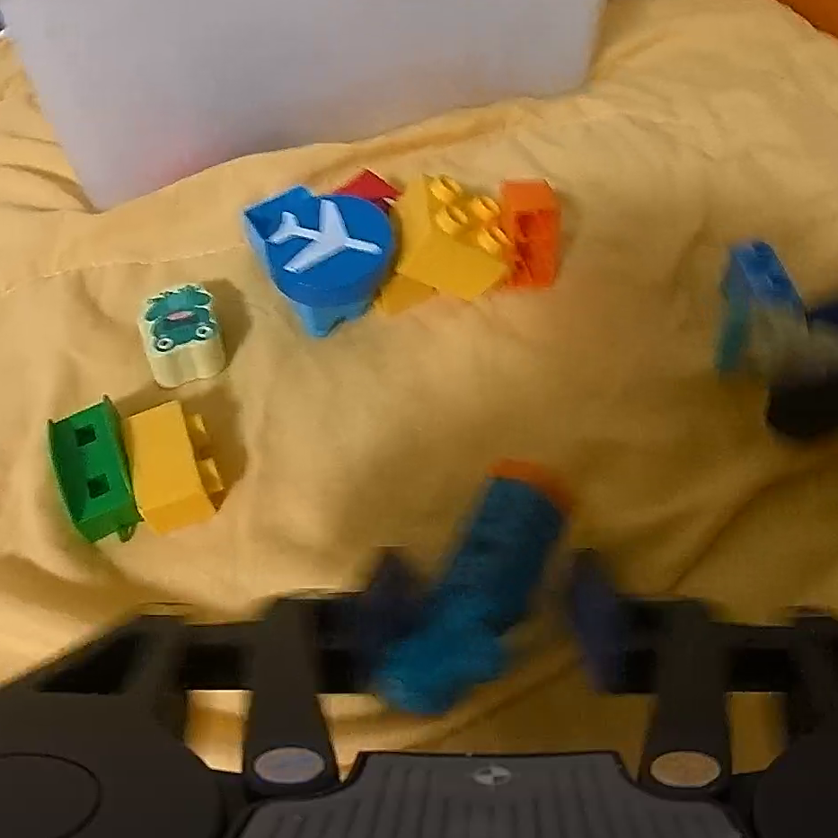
Prompt: which is deeper the white bin or the small yellow block at (177, 466)
Options: the small yellow block | the white bin
Response: the white bin

Prompt: how long is the orange block at (530, 227) actually, not in the image
Options: 1.7 centimeters | 3.4 centimeters
Response: 3.4 centimeters

Prompt: Which one is closer up, the yellow cloth or the blue airplane block at (324, 253)?
Options: the blue airplane block | the yellow cloth
Response: the blue airplane block

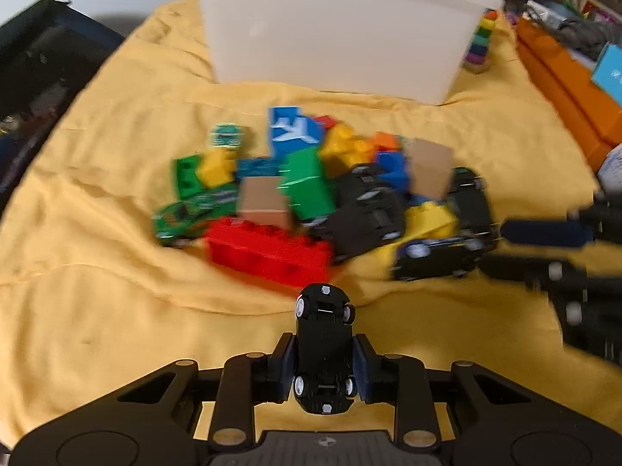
Prompt: which is deeper the black toy car or the white bin
Options: the white bin | the black toy car
Response: the white bin

